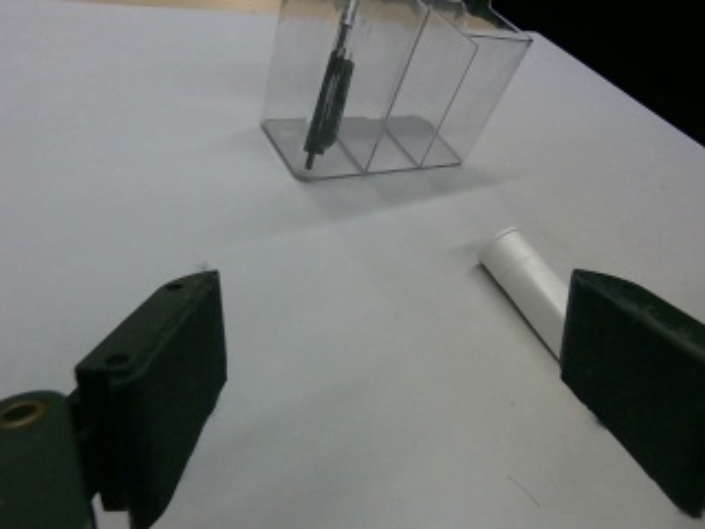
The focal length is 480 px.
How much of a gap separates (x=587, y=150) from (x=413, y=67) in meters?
0.240

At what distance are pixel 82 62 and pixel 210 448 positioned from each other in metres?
0.240

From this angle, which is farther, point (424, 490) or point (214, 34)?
point (214, 34)

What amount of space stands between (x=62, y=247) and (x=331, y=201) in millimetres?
125

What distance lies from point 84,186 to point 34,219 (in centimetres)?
2.7

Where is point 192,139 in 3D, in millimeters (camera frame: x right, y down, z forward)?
(-85, -66, 255)

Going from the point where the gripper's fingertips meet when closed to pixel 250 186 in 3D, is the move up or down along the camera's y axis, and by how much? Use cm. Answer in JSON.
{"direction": "up", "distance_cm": 4.7}

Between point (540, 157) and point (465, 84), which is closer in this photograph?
point (465, 84)

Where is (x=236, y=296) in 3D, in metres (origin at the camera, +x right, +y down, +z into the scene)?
(-0.047, 0.013, 0.193)

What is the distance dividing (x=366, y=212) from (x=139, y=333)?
0.631 ft

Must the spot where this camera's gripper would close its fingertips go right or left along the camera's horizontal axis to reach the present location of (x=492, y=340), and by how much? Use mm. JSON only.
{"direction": "right", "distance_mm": 54}

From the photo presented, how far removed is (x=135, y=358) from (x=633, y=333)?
0.256 ft

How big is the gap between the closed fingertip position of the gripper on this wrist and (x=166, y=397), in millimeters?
58

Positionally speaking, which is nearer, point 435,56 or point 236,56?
point 435,56

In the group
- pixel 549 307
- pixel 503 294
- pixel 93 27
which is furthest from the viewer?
pixel 93 27

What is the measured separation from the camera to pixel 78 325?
6.49 inches

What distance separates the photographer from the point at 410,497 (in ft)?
0.519

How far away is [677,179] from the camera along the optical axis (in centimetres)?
41.6

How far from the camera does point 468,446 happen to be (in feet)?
0.581

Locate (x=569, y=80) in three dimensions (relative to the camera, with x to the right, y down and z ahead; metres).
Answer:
(0.237, -0.201, 0.516)

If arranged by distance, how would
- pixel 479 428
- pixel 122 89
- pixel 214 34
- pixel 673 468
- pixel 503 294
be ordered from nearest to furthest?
pixel 673 468 < pixel 479 428 < pixel 503 294 < pixel 122 89 < pixel 214 34

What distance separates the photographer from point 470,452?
0.577 feet

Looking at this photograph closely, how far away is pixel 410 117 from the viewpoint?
0.259m

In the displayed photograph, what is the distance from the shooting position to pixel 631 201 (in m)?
0.361

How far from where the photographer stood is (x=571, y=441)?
0.192m

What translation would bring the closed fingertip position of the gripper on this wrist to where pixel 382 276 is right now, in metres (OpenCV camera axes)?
(0.004, -0.002, 0.113)

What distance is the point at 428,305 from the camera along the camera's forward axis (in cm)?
22.2
